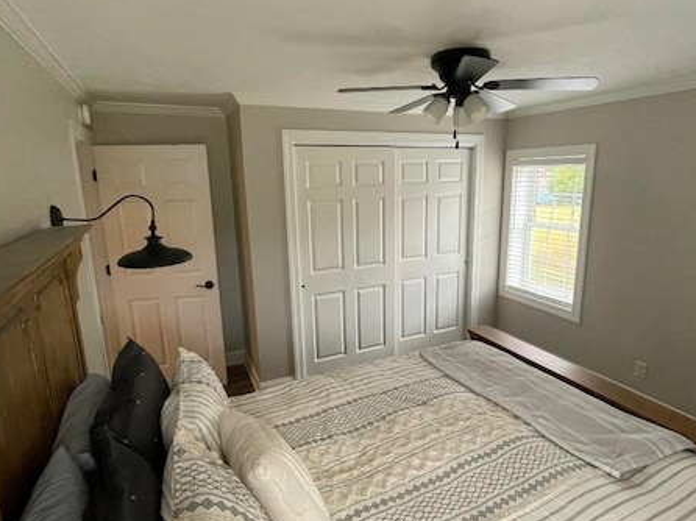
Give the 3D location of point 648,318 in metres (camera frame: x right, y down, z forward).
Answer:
(2.15, 0.42, 2.74)

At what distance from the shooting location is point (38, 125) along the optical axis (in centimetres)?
173

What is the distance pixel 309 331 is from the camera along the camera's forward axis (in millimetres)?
3336

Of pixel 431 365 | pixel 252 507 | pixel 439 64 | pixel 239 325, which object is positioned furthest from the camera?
pixel 239 325

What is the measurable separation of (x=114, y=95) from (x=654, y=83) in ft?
11.9

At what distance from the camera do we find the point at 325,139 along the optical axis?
10.2 feet

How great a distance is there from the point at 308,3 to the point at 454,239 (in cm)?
277

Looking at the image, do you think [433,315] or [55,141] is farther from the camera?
[433,315]

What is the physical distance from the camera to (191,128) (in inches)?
129

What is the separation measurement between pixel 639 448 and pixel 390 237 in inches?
91.6

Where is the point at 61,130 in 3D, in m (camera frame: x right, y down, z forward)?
(-1.52, -0.70, 2.13)

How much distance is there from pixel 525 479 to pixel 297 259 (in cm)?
220

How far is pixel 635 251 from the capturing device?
109 inches

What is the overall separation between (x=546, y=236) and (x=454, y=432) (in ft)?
8.04

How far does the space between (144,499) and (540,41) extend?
7.34ft

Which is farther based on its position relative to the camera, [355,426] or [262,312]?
[262,312]

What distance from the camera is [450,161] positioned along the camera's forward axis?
3.59 meters

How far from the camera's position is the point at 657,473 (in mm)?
1408

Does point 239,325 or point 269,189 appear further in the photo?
point 239,325

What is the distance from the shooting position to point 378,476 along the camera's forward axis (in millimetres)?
1445

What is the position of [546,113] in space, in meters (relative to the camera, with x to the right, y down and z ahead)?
(1.71, -1.27, 3.29)

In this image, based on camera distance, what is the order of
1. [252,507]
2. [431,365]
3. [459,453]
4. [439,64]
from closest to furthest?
[252,507]
[459,453]
[439,64]
[431,365]

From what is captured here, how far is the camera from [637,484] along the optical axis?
1375 mm
